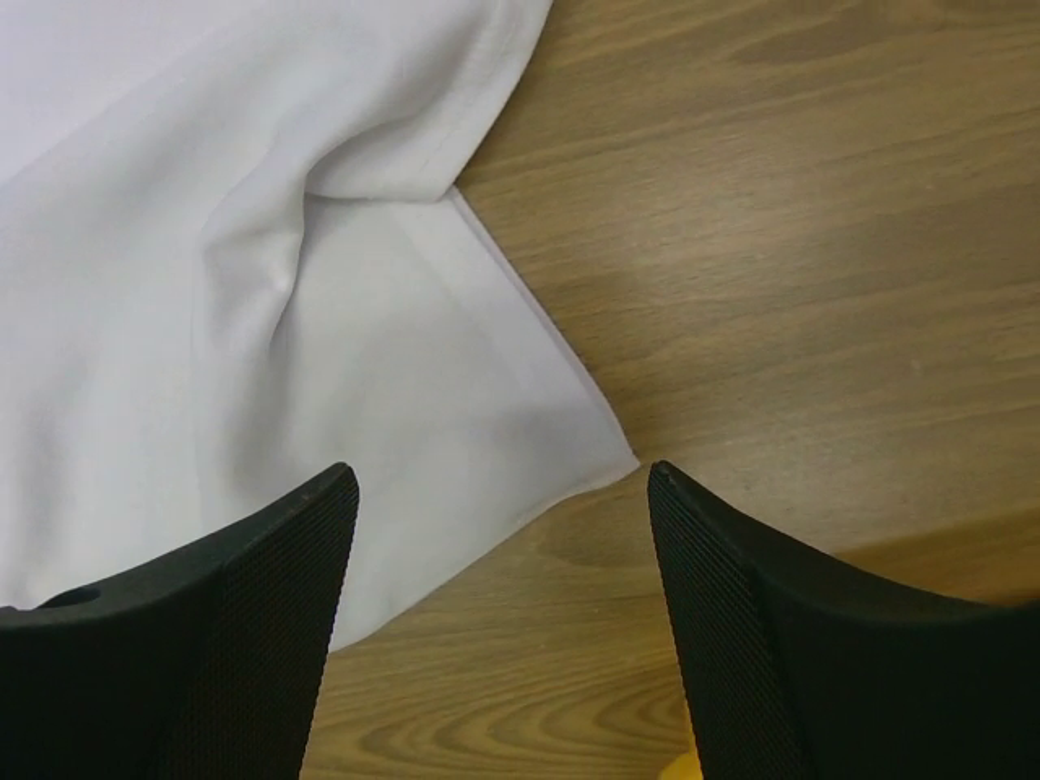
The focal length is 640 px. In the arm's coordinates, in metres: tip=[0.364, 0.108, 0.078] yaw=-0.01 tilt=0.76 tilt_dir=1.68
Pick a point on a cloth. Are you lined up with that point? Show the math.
Cloth: at (254, 291)
Going straight down, the gripper lands at: (529, 427)
Offset right in the picture ≈ -0.093 m
Offset up in the picture ≈ 0.047 m
Picture right, in the arm's axes = (cos(yaw), sin(yaw)) = (cos(-0.01), sin(-0.01)) = (1.000, -0.010)
Picture up, in the arm's axes = (-sin(yaw), cos(yaw)) = (0.010, 1.000)
Move = offset right · picture right + offset up · picture up = -0.093 · (1.000, -0.010) + 0.047 · (0.010, 1.000) = (-0.093, 0.048) m
Target = tip + move = (0.364, 0.108) + (-0.093, 0.048) = (0.271, 0.156) m
Length of the move = √((-0.093)² + 0.048²) = 0.105 m
Lined up (within 0.02 m)? 0.105 ≥ 0.02, so no
